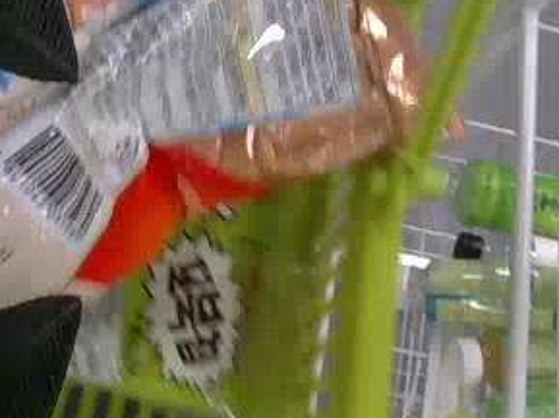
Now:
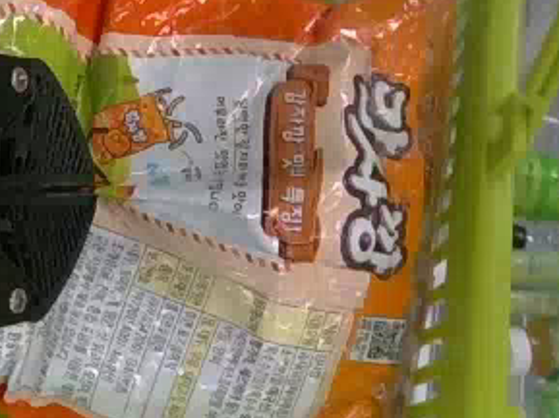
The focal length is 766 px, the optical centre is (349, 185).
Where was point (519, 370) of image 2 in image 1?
[471, 379]
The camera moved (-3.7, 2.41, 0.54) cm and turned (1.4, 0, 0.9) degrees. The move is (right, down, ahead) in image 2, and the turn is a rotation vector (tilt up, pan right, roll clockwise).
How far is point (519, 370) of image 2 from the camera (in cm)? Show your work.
In image 1: (471, 379)
Lens distortion: small
With the camera's turn undone = (471, 379) rotated by (-1.4, 0, -0.9) degrees = (475, 397)
Parallax in x = 475 - 519 = -44 px
Pixels from centre = 475 - 349 = 126 px
Depth = (focal length * move right - pixels from centre * move ahead) / parallax = (766 * (-3.7) - 126 * 0.54) / (-44) = (-2834.2 - 68.04) / (-44) = -2902.24 / (-44) = 66.0 cm
